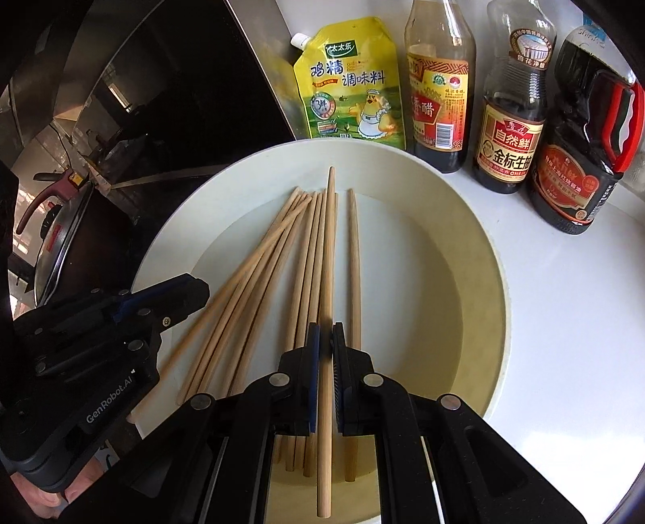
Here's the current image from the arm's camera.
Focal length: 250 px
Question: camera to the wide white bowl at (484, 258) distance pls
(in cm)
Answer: About 12.0 centimeters.

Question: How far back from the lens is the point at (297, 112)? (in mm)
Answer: About 261 millimeters from the camera.

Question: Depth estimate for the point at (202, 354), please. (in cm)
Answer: Roughly 18.8 centimeters from the viewpoint.

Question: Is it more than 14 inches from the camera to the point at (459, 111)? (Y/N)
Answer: N

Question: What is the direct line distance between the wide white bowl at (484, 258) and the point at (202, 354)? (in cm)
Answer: Estimated: 22.2 centimeters.

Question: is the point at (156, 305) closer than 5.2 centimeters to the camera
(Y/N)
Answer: N

